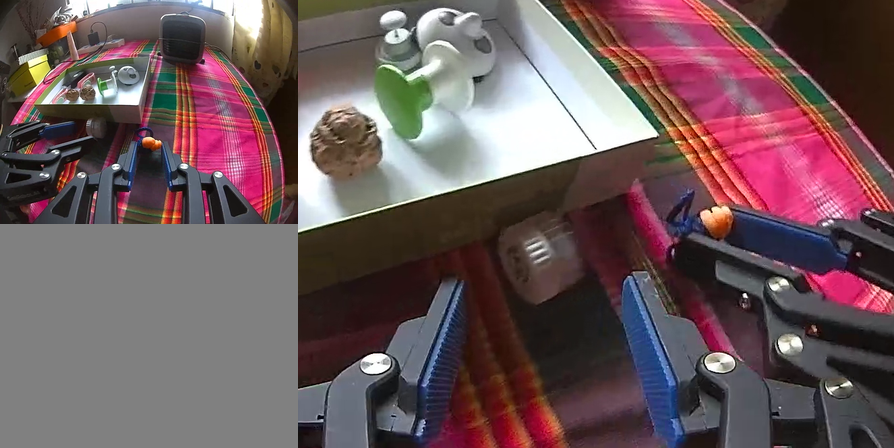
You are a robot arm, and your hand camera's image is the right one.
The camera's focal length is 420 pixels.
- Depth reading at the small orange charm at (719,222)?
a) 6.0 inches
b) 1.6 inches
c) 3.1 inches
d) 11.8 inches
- a
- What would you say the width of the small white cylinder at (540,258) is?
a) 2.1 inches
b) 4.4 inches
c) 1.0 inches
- c
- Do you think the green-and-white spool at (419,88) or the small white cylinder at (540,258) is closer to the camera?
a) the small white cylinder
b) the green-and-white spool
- a
